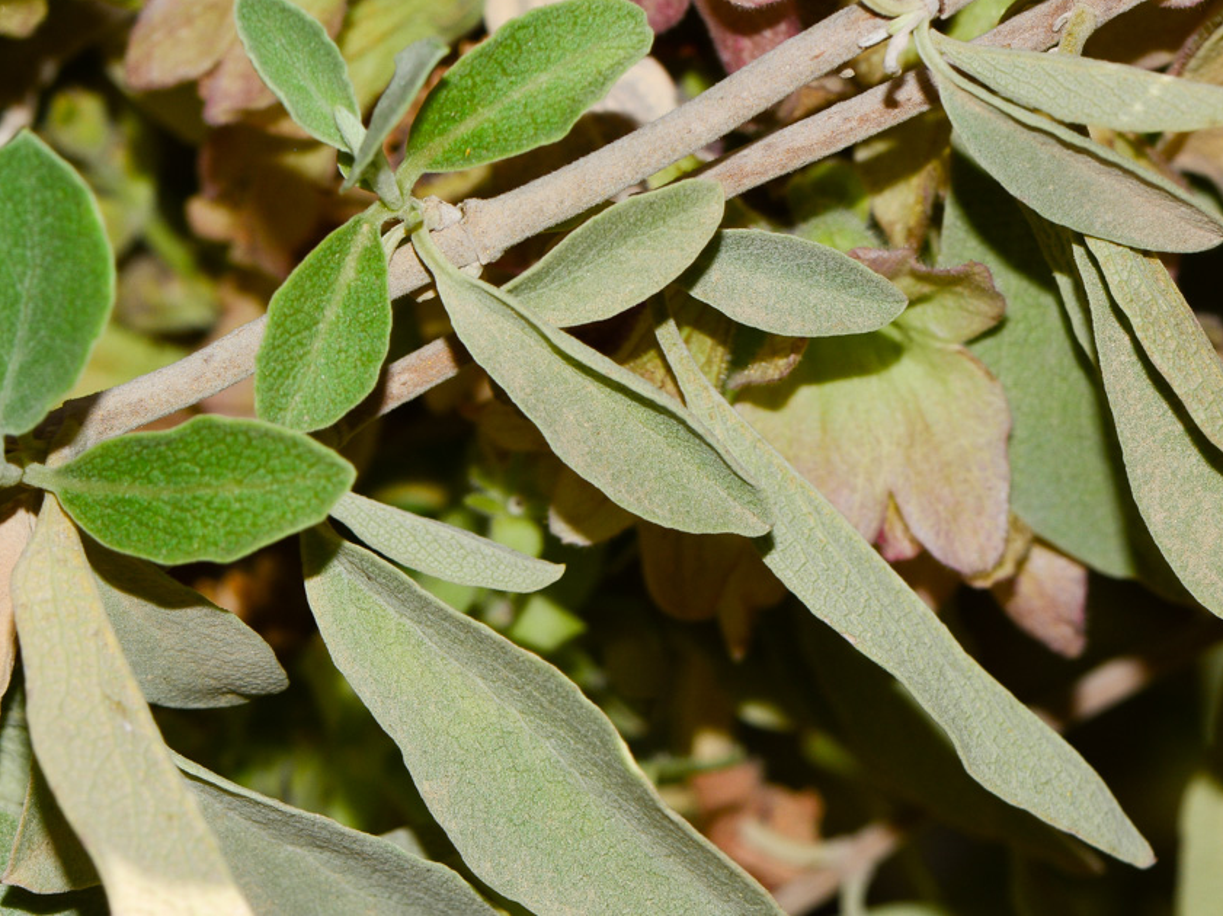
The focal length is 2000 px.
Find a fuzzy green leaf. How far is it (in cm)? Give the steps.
Pixel: (23, 281)
Edge pixels: (16, 432), (28, 134)
Size in the image = √((28 − 16)² + (432 − 134)²) = 298 px
Physical size ≈ 2.2 cm
Depth = focal length × physical size ÷ size in the image = 2000 × 2.2 ÷ 298 = 14.8 cm
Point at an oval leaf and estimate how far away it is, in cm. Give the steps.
Pixel: (199, 487)
Edge pixels: (37, 483), (349, 479)
Size in the image = √((349 − 37)² + (483 − 479)²) = 312 px
Physical size ≈ 2.3 cm
Depth = focal length × physical size ÷ size in the image = 2000 × 2.3 ÷ 312 = 14.7 cm
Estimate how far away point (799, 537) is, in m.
0.167
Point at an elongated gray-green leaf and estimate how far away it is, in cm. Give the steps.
Pixel: (912, 641)
Edge pixels: (659, 332), (1127, 861)
Size in the image = √((1127 − 659)² + (861 − 332)²) = 706 px
Physical size ≈ 5.7 cm
Depth = focal length × physical size ÷ size in the image = 2000 × 5.7 ÷ 706 = 16.1 cm
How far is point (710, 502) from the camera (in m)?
0.152
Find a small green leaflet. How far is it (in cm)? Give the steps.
Pixel: (591, 397)
Edge pixels: (415, 243), (761, 531)
Size in the image = √((761 − 415)² + (531 − 243)²) = 450 px
Physical size ≈ 3.5 cm
Depth = focal length × physical size ÷ size in the image = 2000 × 3.5 ÷ 450 = 15.6 cm
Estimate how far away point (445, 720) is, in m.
0.165
